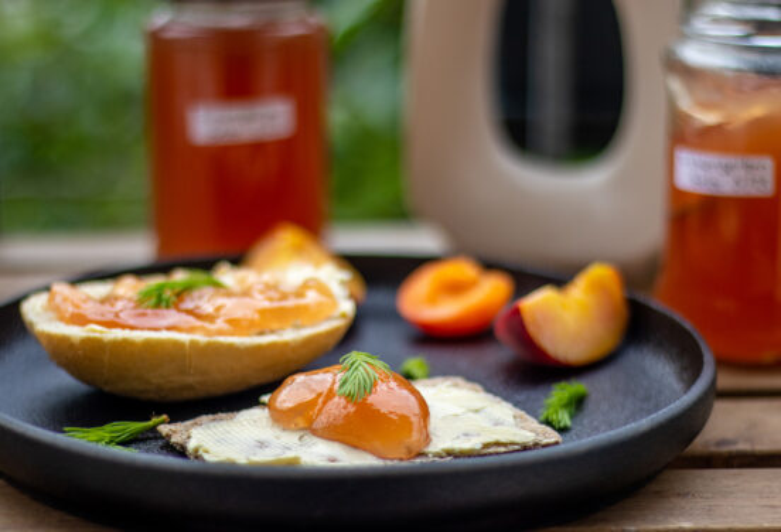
the printed label on jar at [241, 120] overall length = 45 mm
the printed label on jar at [241, 120] observed depth = 687 mm
